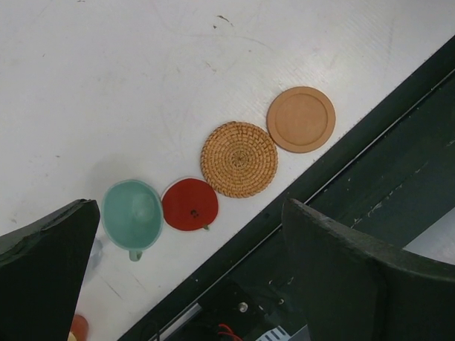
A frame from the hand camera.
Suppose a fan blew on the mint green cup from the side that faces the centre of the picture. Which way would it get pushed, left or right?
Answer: Left
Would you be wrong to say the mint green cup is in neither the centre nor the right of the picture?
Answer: No
